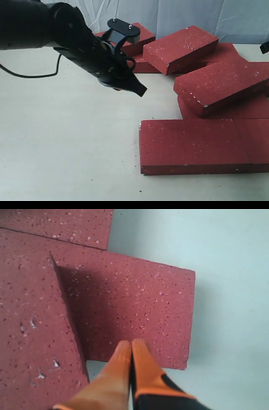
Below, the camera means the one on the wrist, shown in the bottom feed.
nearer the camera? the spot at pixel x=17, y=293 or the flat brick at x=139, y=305 The spot at pixel x=17, y=293
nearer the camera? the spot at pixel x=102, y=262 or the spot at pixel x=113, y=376 The spot at pixel x=113, y=376
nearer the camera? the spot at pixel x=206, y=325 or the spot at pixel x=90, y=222 The spot at pixel x=90, y=222
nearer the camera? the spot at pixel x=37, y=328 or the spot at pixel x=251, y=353 The spot at pixel x=37, y=328
